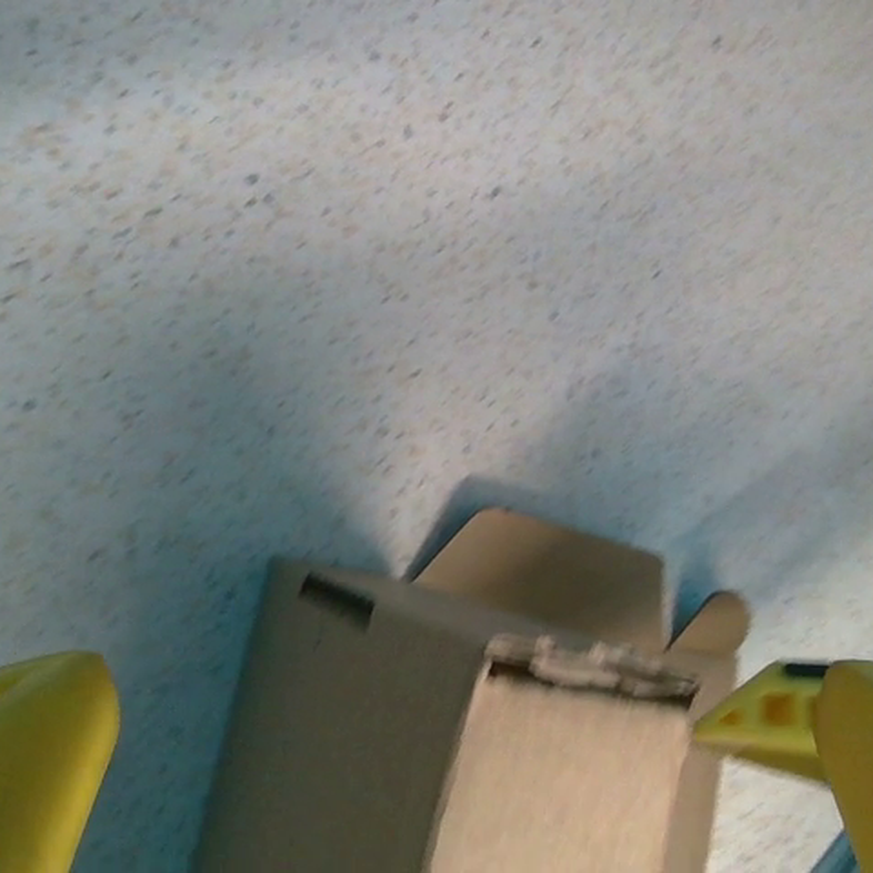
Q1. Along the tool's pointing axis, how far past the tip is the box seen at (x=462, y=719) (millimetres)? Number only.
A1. 15

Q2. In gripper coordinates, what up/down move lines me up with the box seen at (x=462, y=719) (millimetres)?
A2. 22 down

